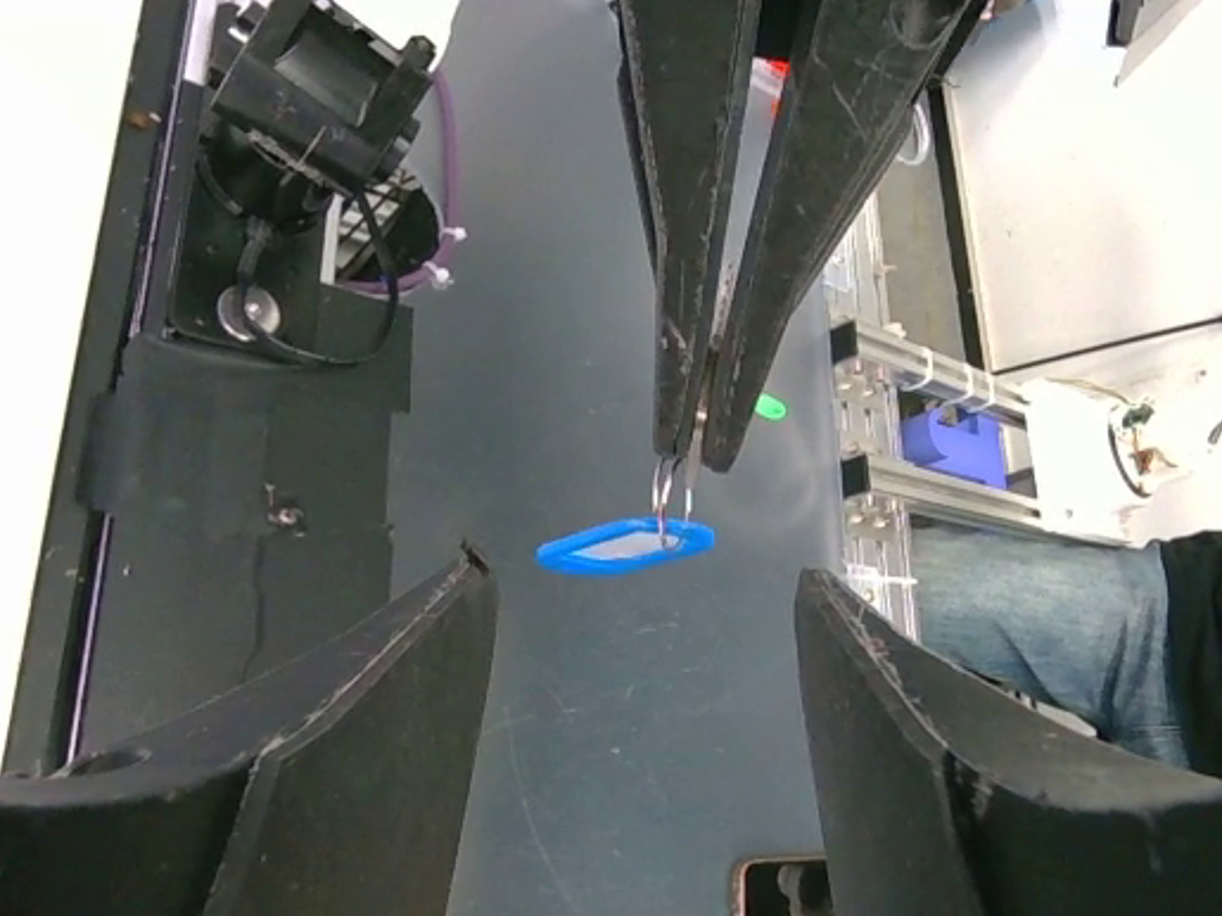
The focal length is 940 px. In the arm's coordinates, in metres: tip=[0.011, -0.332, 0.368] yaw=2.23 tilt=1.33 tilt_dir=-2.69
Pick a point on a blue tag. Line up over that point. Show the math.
Blue tag: pixel (625, 546)
Spot straight below the gripper: (151, 736)
Error right in the picture ~ 0.016 m
Error up in the picture ~ 0.016 m
Picture right, in the arm's axes = (cos(yaw), sin(yaw)) = (cos(2.23), sin(2.23)) = (-0.612, 0.790)
Picture up, in the arm's axes = (-sin(yaw), cos(yaw)) = (-0.790, -0.612)
Move = error right * picture right + error up * picture up = 0.016 * (-0.612, 0.790) + 0.016 * (-0.790, -0.612) = (-0.022, 0.003) m
Target = tip + move = (0.011, -0.332) + (-0.022, 0.003) = (-0.011, -0.329) m
Distance to move = sqrt((-0.022)**2 + 0.003**2) = 0.022 m
Lined up already (within 0.02 m)? 0.022 >= 0.02, so no
